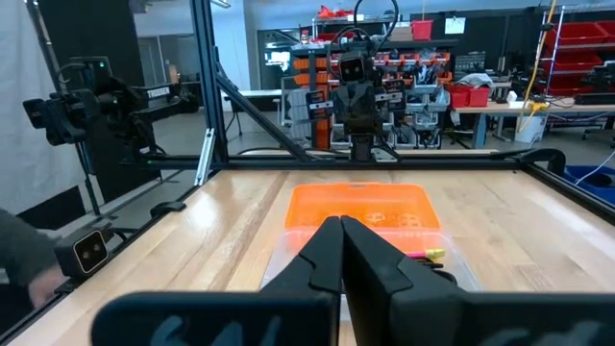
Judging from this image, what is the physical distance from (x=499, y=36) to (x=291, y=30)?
106.76 inches

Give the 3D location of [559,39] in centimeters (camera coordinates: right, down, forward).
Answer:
(288.1, -155.0, 353.4)

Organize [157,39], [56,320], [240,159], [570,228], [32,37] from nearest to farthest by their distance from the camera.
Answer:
[56,320] < [570,228] < [240,159] < [32,37] < [157,39]

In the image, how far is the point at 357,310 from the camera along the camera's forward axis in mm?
80

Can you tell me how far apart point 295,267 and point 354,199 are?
0.47 metres

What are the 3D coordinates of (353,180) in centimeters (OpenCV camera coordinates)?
(9.9, 1.2, 69.7)

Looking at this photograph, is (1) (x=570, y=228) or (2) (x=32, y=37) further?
(2) (x=32, y=37)

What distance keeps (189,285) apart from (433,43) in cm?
234.8

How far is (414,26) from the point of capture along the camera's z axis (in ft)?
7.28

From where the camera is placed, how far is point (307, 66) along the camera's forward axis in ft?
9.10

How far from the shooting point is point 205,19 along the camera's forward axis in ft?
2.30

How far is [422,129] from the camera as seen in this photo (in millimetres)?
2338

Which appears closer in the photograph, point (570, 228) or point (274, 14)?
point (570, 228)

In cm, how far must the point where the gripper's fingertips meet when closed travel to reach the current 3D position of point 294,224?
36.0

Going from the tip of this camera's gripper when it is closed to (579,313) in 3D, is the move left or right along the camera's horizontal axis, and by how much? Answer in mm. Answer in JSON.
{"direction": "right", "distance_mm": 20}

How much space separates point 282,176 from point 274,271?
1.207 ft

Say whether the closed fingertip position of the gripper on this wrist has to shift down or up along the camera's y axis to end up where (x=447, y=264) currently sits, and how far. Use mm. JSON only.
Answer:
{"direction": "down", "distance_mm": 93}

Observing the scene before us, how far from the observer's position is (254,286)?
368mm

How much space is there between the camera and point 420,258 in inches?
15.26

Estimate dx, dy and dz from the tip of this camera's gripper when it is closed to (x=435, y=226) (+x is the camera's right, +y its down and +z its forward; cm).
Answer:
(16.5, 5.3, 32.0)

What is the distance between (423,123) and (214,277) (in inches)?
87.28

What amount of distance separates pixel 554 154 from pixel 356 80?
49.9 centimetres

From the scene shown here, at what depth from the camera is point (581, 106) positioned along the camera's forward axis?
2.14 meters

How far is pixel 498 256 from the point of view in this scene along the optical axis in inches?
15.88

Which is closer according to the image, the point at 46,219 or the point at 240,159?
the point at 240,159

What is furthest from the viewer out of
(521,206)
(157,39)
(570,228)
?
(157,39)

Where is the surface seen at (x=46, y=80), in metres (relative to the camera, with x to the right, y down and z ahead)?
(-1.806, -0.650, 2.115)
